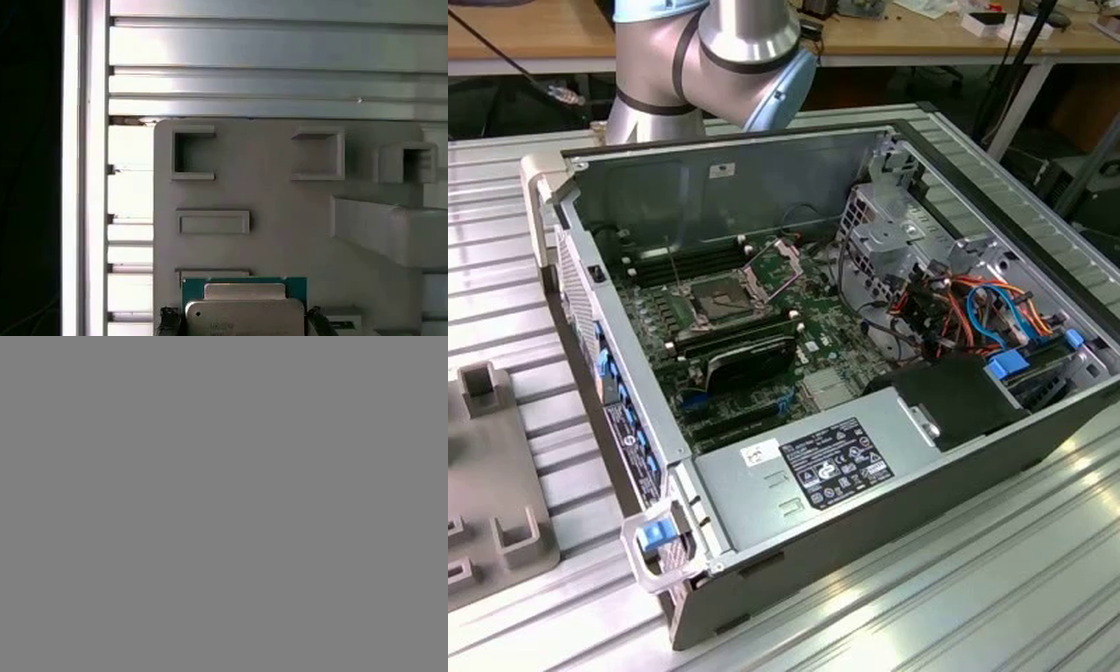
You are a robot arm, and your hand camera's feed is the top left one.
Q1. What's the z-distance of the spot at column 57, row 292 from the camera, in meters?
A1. 1.170 meters

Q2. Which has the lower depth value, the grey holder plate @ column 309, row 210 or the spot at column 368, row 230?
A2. the spot at column 368, row 230

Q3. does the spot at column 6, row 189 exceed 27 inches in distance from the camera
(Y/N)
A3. Y

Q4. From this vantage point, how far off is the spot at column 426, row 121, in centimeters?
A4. 36.1 centimeters

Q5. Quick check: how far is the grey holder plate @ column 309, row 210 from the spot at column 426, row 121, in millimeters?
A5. 123 millimeters

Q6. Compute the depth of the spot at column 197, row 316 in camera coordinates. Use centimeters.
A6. 14.7 centimeters

